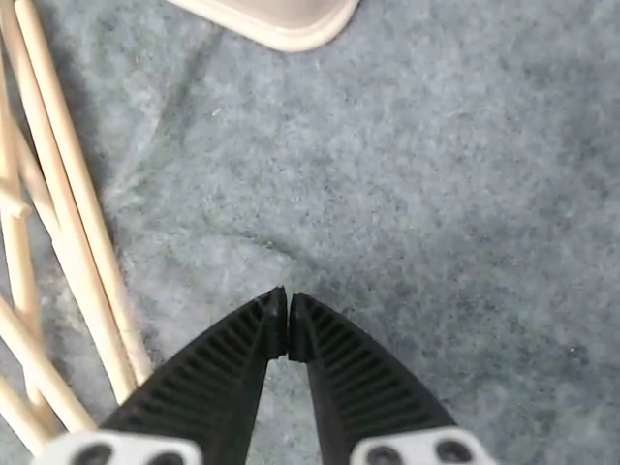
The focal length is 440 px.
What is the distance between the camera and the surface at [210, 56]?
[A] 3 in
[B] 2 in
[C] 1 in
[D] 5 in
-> [D] 5 in
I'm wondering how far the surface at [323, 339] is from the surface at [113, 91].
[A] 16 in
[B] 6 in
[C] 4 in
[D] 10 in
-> [C] 4 in
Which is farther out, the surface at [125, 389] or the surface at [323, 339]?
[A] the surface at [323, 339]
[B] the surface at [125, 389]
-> [B] the surface at [125, 389]
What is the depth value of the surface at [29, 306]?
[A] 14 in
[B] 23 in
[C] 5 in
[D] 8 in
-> [C] 5 in
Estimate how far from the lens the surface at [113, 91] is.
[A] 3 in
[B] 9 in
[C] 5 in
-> [C] 5 in
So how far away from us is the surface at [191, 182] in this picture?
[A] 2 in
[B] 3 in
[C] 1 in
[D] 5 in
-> [D] 5 in
